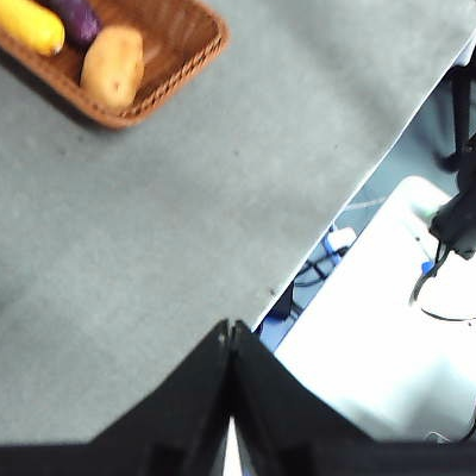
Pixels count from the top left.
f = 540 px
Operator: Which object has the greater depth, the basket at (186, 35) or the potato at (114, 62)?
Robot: the basket
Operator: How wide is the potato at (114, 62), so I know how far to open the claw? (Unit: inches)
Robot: about 2.2in
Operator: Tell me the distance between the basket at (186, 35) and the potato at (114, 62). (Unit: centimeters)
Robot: about 12.0cm
